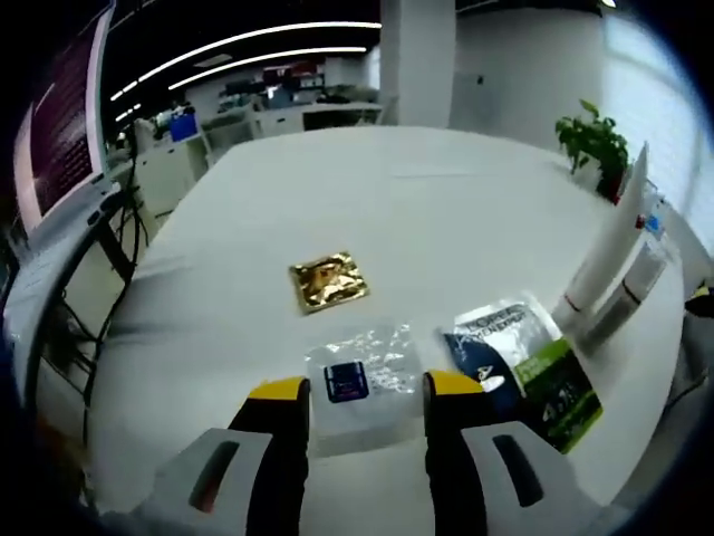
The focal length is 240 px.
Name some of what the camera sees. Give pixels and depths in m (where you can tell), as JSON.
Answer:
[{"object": "white table", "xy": [446, 212], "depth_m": 0.322}, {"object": "gold foil sachet", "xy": [329, 281], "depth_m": 0.223}, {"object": "clear sachet", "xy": [363, 374]}, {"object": "potted plant", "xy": [591, 140]}]

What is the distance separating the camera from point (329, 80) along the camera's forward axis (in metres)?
3.98

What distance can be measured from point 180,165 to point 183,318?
232.2 cm

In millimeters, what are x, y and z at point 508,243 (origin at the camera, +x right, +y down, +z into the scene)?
(193, -30, 268)

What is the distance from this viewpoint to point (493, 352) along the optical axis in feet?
0.52

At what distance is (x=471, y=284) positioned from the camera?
21.8cm

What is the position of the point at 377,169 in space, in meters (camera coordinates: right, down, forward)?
(0.032, -0.198, 0.452)

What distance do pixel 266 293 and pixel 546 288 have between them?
30.1cm

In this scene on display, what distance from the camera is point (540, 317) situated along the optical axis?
17.6 centimetres

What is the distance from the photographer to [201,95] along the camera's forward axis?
321.9cm

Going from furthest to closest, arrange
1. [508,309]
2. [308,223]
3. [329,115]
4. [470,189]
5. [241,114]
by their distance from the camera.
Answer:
[329,115]
[241,114]
[470,189]
[308,223]
[508,309]

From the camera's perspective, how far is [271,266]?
241 mm

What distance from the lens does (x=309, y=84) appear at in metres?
3.93

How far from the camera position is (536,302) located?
0.19m

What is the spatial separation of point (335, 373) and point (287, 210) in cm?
27.5

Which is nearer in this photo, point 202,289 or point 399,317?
point 399,317

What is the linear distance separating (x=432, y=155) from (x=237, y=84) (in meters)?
5.55
